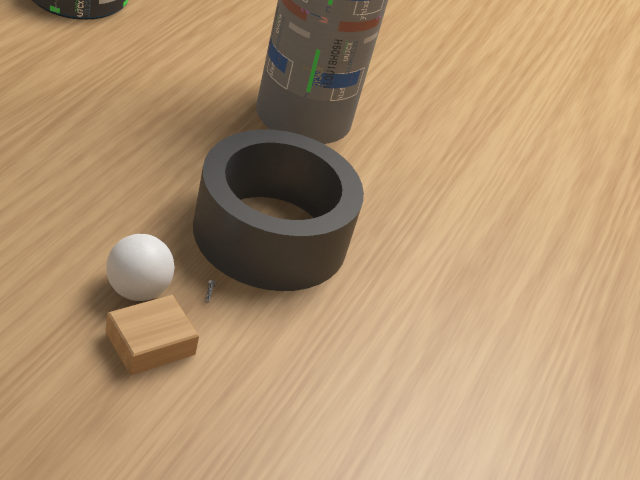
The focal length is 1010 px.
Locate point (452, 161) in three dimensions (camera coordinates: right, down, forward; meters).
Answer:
(0.102, -0.061, 0.781)

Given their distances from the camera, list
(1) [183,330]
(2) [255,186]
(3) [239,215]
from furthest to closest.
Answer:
(2) [255,186]
(3) [239,215]
(1) [183,330]

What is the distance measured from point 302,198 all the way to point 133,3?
272mm

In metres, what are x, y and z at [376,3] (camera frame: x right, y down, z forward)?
(0.039, -0.162, 0.690)

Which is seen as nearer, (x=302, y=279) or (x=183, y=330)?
(x=183, y=330)

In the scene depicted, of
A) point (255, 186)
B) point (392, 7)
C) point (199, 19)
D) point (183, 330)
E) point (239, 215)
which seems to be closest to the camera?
point (183, 330)

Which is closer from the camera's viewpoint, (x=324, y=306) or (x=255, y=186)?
(x=324, y=306)

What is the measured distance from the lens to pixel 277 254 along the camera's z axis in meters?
0.61

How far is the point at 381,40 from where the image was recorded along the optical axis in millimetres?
893

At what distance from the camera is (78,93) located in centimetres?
74.3

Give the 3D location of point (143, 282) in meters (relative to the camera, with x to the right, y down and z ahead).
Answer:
(-0.101, 0.024, 0.581)

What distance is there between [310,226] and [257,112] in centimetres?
18.5

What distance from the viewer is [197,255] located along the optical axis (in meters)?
0.65

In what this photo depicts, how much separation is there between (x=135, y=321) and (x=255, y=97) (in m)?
0.27

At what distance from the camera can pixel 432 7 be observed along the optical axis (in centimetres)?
95.9

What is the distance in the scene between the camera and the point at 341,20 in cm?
68.8

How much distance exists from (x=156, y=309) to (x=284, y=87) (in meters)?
0.23

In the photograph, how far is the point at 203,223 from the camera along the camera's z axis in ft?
2.09

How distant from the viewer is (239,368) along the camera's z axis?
584mm

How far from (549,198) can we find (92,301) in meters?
0.36

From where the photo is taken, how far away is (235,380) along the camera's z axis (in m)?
0.58

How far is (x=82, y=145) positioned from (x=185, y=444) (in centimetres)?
25.6
